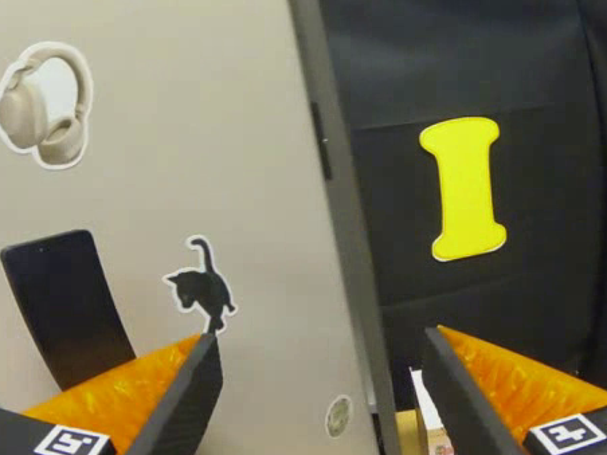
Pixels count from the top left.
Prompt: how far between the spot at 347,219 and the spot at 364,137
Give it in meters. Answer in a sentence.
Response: The Euclidean distance from the spot at 347,219 to the spot at 364,137 measures 0.444 meters.

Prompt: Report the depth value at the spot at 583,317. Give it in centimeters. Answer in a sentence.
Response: The spot at 583,317 is at a depth of 83.1 centimeters.

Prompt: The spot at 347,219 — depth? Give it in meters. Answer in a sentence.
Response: The distance between the lens and the spot at 347,219 is 0.302 meters.

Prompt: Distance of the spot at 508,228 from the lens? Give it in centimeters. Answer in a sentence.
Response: The depth of the spot at 508,228 is 75.8 centimeters.

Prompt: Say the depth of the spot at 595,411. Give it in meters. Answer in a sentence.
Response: The depth of the spot at 595,411 is 0.075 meters.

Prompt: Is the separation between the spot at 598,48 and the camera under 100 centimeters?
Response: yes

